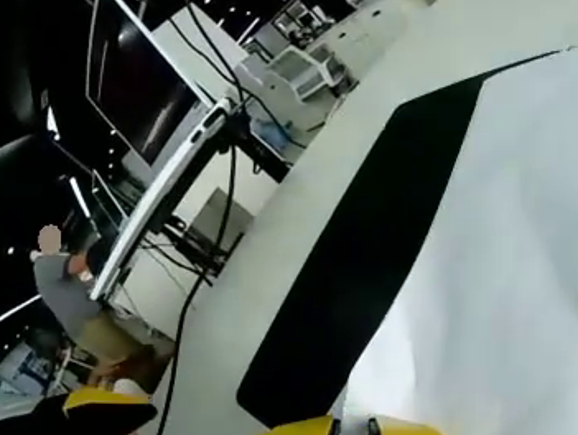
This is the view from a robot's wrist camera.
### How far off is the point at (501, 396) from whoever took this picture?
3.4 inches.

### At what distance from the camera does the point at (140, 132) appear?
21.8 inches.

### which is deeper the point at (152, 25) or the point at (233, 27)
The point at (233, 27).

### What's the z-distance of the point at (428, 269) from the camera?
6.2 inches.

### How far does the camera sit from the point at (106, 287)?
12.1 inches.

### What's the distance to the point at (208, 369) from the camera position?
11.0 inches.

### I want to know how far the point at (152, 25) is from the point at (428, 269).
199.4 inches.

